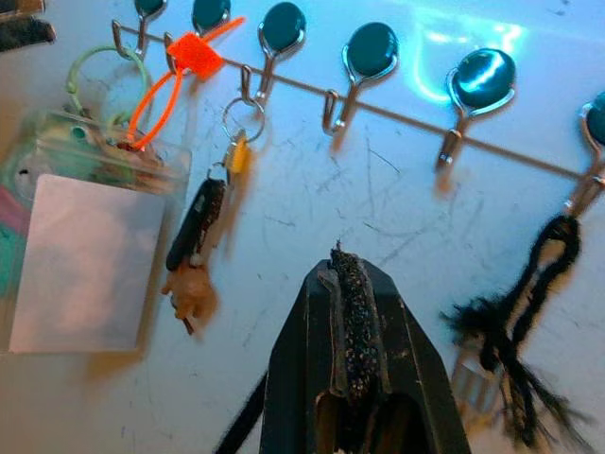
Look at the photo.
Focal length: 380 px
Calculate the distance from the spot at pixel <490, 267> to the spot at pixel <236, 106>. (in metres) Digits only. 0.136
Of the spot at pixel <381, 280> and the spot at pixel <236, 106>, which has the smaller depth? spot at pixel <381, 280>
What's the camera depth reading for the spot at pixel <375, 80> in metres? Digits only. 0.157
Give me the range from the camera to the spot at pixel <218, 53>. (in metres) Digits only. 0.197
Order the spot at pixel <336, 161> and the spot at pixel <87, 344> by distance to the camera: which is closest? spot at pixel <336, 161>
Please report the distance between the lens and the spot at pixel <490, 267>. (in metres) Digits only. 0.133
